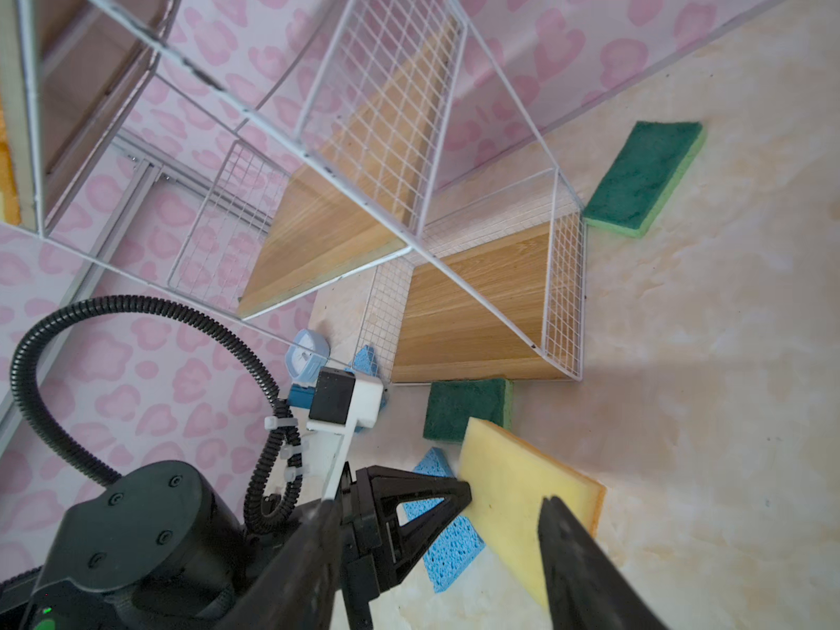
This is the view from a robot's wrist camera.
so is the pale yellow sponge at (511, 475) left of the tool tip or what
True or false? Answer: False
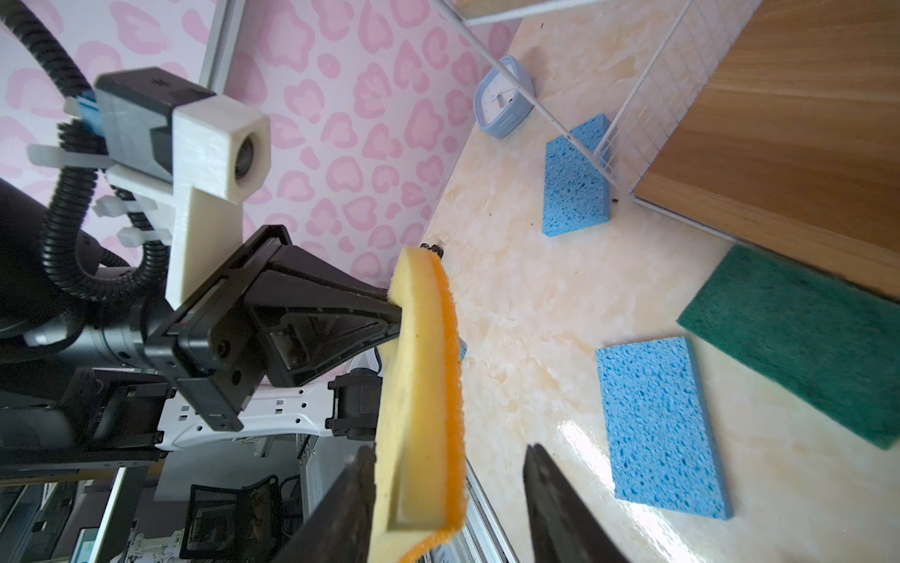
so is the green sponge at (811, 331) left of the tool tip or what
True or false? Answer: False
